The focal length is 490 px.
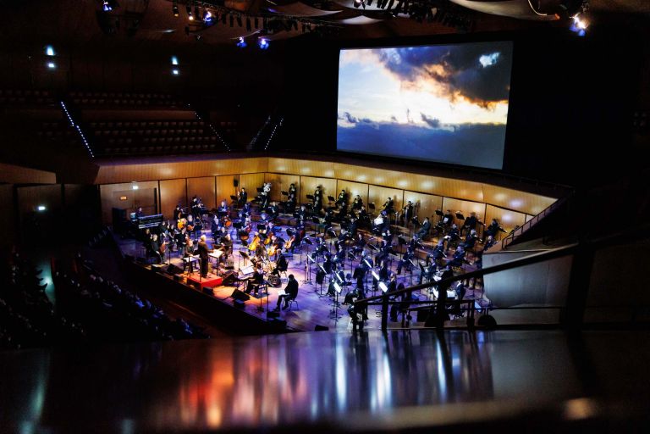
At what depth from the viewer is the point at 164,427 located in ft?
8.59

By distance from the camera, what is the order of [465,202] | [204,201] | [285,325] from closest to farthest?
[285,325]
[465,202]
[204,201]

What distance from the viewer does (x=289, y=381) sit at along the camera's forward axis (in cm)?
329

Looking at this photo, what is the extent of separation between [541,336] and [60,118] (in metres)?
20.6

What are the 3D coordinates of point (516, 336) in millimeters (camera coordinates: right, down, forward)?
(1493, 926, 3838)

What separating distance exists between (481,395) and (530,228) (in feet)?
29.7

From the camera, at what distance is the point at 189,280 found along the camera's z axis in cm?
1298

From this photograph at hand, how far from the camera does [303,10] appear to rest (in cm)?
1464

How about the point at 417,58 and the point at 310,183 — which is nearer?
the point at 417,58

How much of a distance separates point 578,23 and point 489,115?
5.26 metres

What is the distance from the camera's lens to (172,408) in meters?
2.84

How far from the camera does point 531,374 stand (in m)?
2.92

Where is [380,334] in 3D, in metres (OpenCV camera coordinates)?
(0.58, 1.22, 5.14)

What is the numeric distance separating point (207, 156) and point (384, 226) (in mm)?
9052

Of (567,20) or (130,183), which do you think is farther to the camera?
(130,183)

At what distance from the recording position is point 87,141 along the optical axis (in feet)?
62.5

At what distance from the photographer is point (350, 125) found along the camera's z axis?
71.3 feet

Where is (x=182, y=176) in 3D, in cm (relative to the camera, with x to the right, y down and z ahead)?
(-593, -167, 2050)

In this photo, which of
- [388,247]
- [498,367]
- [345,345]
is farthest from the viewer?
[388,247]

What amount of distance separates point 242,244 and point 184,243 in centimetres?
175

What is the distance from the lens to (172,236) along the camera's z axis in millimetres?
15492

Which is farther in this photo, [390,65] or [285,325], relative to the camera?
[390,65]

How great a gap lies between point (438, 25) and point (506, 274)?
38.4 ft
